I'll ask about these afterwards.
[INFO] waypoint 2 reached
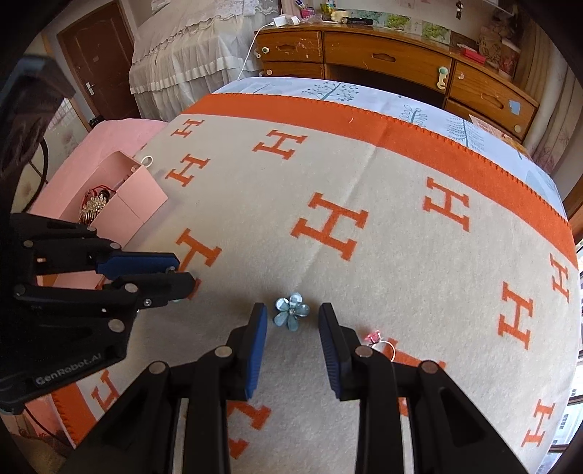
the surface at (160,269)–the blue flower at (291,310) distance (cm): 9.2
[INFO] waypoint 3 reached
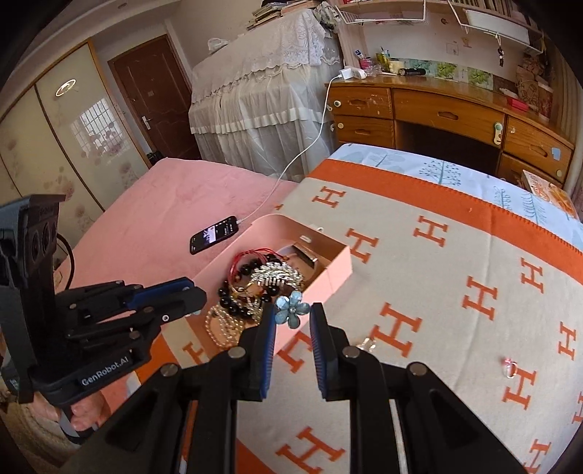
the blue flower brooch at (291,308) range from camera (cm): 12.4
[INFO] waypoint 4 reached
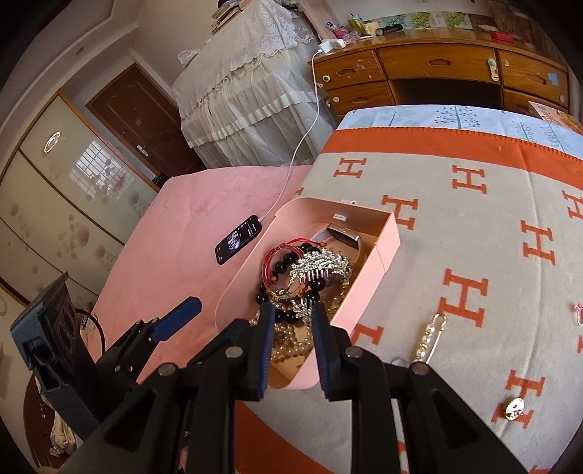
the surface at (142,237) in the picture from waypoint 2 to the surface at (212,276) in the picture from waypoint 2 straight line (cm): 9.7
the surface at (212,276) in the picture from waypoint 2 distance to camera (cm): 15.0
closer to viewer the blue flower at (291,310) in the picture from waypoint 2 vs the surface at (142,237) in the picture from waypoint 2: blue flower at (291,310) in the picture from waypoint 2
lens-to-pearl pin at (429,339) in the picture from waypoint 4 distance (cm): 14.8
